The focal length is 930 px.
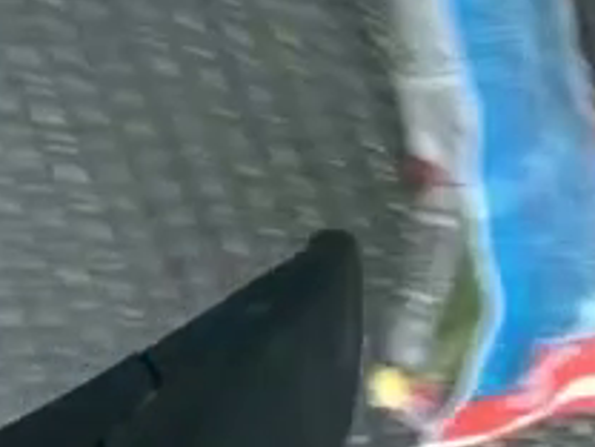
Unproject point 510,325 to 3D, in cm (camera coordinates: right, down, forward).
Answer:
(2.9, 1.4, 12.5)

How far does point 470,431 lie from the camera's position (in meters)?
0.135

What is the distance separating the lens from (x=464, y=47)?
0.388 ft

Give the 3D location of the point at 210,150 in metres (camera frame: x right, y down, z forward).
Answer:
(-0.014, -0.012, 0.162)

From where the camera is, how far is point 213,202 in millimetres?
163

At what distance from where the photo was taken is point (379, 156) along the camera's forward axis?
0.152m

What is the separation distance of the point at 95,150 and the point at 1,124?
0.018m

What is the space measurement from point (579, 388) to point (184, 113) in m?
0.078

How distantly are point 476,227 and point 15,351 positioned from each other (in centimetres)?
9.3

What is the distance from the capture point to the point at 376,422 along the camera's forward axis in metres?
0.161

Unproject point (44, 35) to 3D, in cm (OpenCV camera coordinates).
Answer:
(-4.1, -3.2, 16.8)

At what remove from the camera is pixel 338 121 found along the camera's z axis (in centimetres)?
15.3

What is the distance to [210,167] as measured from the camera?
0.532ft

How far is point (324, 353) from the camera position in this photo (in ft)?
0.306

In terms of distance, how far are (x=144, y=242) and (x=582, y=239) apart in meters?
0.078

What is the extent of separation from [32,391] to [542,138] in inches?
4.14

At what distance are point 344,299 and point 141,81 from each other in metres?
0.078

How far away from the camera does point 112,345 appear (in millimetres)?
174
